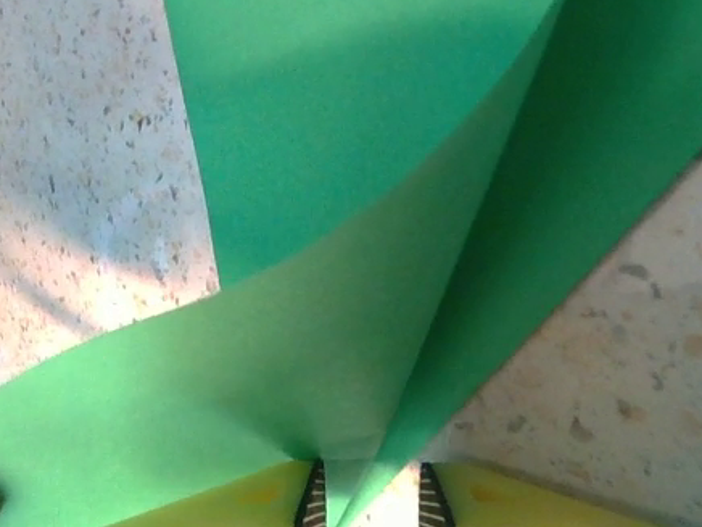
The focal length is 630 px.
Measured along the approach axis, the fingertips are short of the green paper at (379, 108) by 2.1 centimeters.
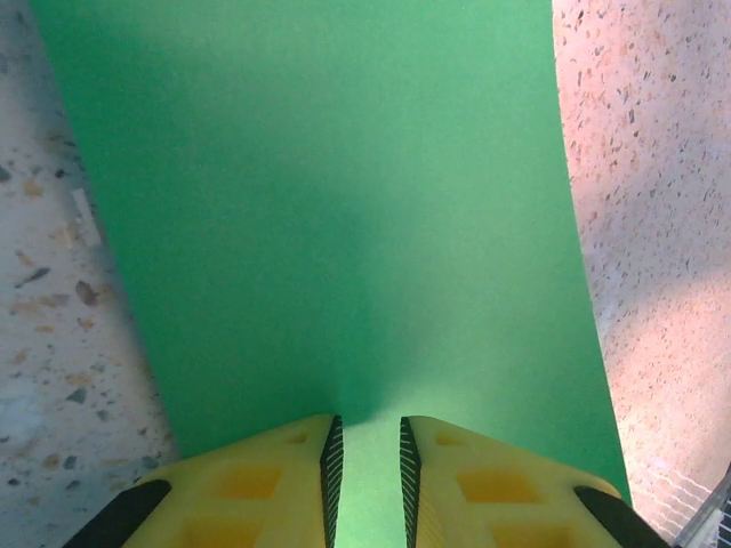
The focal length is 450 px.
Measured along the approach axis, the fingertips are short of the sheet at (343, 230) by 0.8 centimeters.
